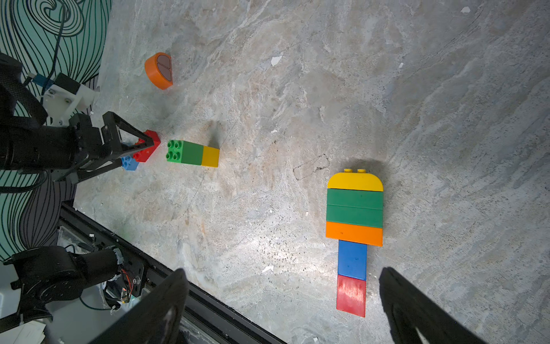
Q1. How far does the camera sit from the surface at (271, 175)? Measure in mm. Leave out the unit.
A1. 313

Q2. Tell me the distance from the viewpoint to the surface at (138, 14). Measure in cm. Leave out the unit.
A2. 48.8

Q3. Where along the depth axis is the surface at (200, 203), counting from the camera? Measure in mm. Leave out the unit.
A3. 365

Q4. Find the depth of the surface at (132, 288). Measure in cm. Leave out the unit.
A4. 40.0

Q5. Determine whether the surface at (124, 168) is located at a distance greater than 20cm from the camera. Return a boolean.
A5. True

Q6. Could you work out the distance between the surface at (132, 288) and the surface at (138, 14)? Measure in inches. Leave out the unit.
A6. 23.8

